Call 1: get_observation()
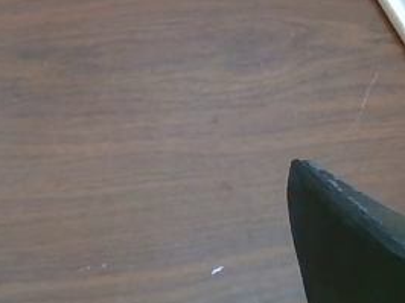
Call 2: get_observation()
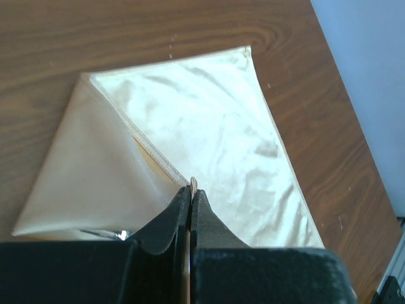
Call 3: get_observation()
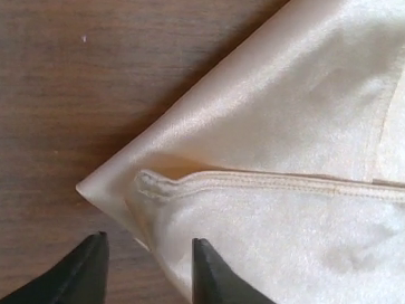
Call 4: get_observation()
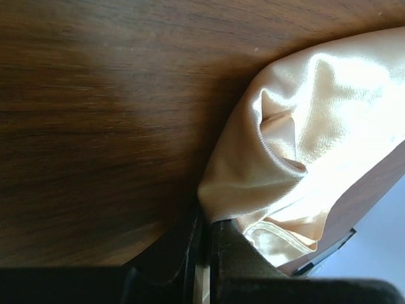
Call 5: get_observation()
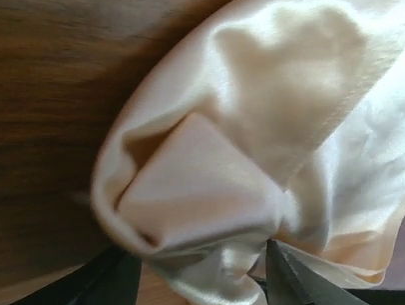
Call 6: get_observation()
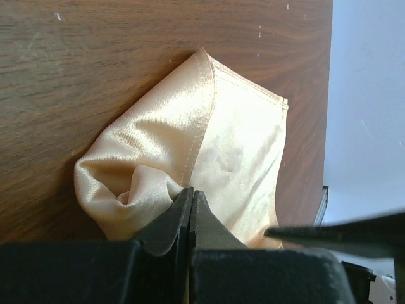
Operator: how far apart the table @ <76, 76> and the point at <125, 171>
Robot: 4.5 cm
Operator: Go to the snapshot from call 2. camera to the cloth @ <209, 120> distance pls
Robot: 33.9 cm
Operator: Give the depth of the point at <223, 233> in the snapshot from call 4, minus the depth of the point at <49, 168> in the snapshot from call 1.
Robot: -27.9 cm
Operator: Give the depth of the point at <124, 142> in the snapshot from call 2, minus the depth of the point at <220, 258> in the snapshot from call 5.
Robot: 9.8 cm
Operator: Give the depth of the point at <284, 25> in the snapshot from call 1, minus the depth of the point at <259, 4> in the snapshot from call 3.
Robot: 22.3 cm
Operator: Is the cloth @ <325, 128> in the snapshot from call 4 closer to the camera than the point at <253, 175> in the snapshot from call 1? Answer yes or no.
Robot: yes
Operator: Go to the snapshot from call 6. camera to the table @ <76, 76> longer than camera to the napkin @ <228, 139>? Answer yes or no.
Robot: no
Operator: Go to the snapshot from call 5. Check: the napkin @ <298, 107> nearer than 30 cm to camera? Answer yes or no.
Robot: yes
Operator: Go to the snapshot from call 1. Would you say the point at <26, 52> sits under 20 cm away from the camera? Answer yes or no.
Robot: no
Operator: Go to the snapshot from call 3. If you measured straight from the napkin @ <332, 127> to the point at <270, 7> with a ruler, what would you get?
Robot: 6.3 cm
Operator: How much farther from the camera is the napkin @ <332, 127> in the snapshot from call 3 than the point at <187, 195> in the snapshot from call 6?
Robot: 8.3 cm
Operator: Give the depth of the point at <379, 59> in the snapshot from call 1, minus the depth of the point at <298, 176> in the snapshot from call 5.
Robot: 26.4 cm
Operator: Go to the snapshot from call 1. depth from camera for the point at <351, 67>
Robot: 42.3 cm
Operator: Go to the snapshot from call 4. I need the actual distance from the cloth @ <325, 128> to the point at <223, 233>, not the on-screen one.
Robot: 7.9 cm
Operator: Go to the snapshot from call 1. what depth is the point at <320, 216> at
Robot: 12.7 cm
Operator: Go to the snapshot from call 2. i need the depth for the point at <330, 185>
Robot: 47.6 cm
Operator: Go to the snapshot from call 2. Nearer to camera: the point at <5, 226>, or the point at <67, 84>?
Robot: the point at <5, 226>
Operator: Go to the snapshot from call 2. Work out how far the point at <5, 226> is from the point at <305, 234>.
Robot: 39.9 cm
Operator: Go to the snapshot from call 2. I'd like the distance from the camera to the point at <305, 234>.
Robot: 41.1 cm
